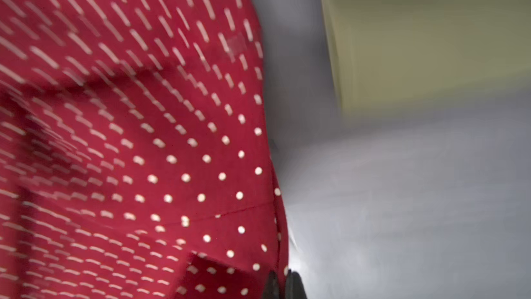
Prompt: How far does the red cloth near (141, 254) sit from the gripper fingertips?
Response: around 4.7in

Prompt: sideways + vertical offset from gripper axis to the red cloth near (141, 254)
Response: left by 4.0in, down by 1.6in

